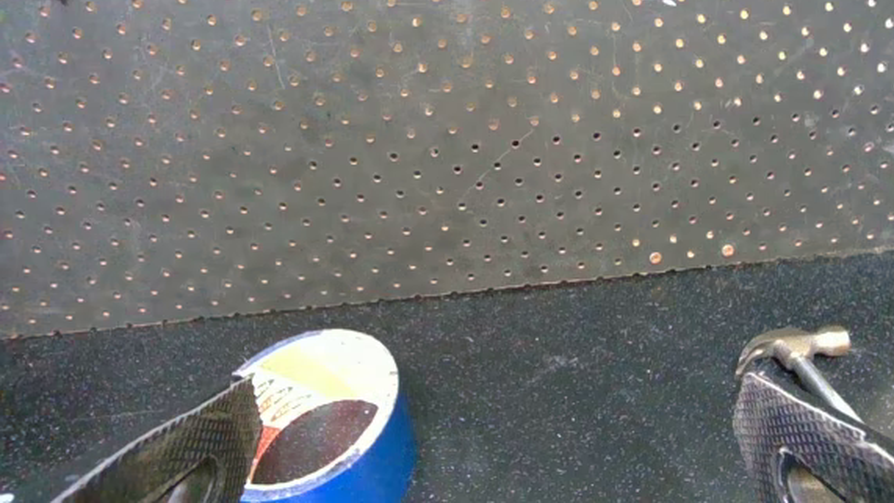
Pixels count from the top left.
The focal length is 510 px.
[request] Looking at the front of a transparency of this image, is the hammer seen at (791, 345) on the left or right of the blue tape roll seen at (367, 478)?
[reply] Right.
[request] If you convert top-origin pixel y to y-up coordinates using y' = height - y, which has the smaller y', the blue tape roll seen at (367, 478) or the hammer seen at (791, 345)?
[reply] The blue tape roll.
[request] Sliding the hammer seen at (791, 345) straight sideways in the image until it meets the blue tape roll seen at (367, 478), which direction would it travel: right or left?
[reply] Left.
